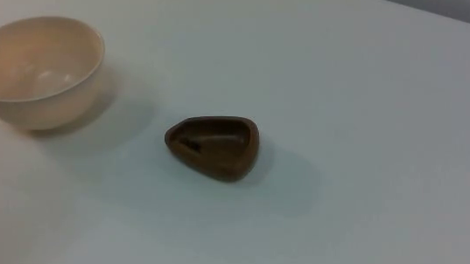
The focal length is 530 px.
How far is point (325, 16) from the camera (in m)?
0.699
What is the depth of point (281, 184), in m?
0.512
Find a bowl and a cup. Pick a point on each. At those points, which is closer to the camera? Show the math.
Bowl: pixel (33, 67), depth ≈ 61.7 cm
Cup: pixel (217, 163), depth ≈ 50.5 cm
Compare the depths: 50.5 < 61.7
Closer to the camera: cup
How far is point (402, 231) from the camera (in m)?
0.470
